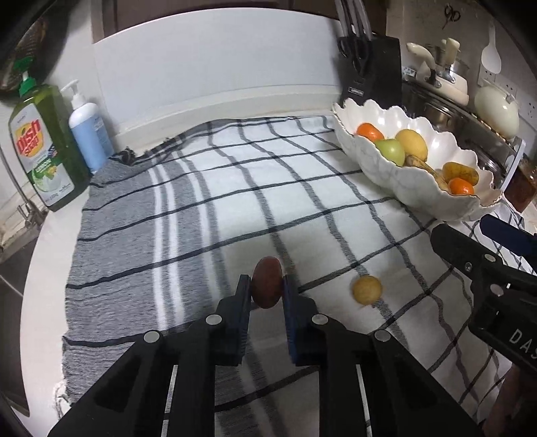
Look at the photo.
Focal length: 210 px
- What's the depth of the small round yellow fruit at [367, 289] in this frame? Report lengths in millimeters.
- 134 mm
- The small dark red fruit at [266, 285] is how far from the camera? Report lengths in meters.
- 0.113 m
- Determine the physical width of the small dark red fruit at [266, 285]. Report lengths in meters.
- 0.018 m
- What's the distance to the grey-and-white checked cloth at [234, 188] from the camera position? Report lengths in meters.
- 0.230 m
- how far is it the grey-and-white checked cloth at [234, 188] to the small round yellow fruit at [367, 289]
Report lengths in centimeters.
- 17.1 cm
